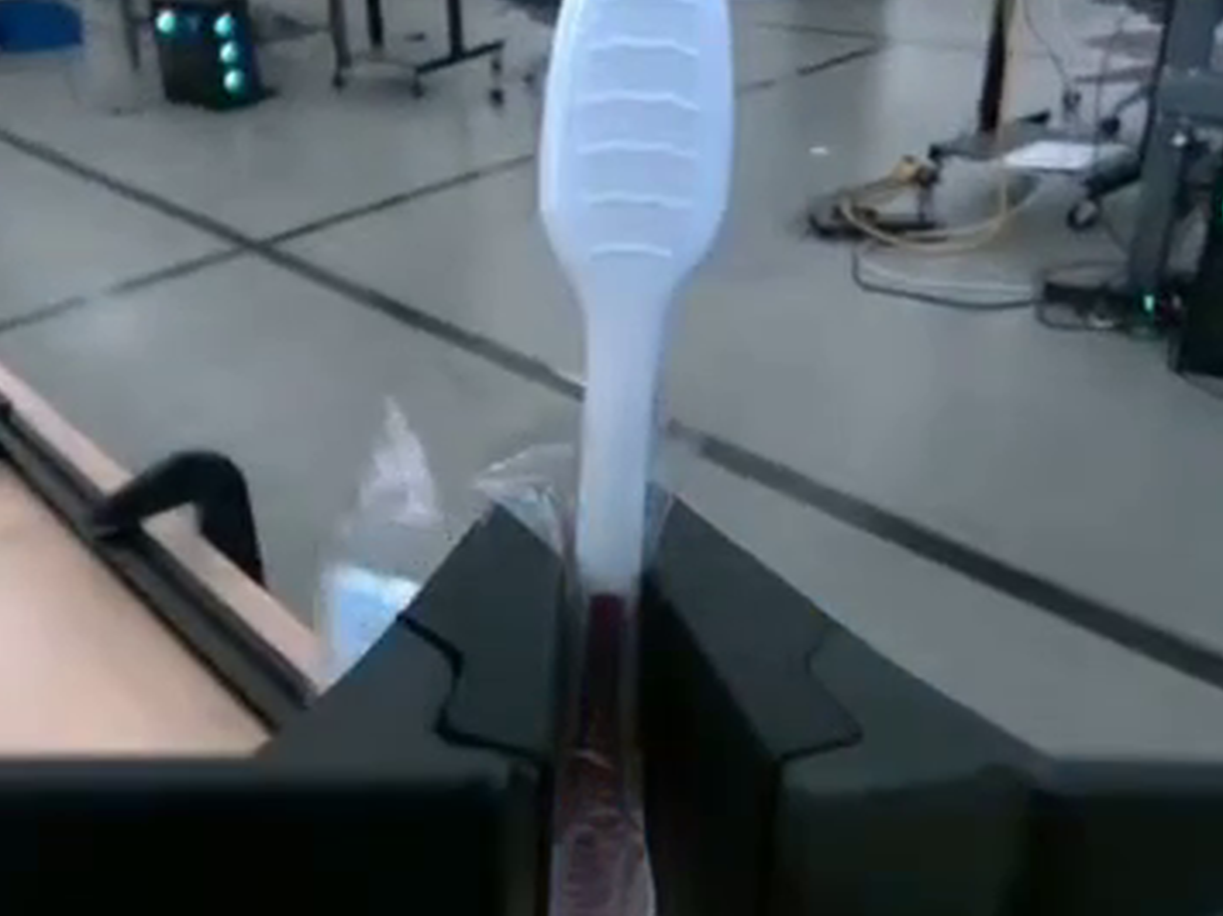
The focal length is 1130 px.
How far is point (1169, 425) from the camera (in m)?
2.152
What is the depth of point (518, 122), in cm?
433.1
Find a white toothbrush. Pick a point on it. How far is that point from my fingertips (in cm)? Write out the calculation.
Where the fingertips would meet: at (589, 527), depth ≈ 10.9 cm
White toothbrush: at (635, 129), depth ≈ 9.0 cm
Ahead = object depth - fingertip depth = 9.0 - 10.9 = -1.9 cm
Right of the fingertips ≈ 0.2 cm
Down from the fingertips ≈ -3.5 cm
Total distance = sqrt(ahead^2 + right^2 + down^2) = sqrt((-1.9)^2 + 0.2^2 + (-3.5)^2) = 4.0 cm
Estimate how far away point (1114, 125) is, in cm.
354.9
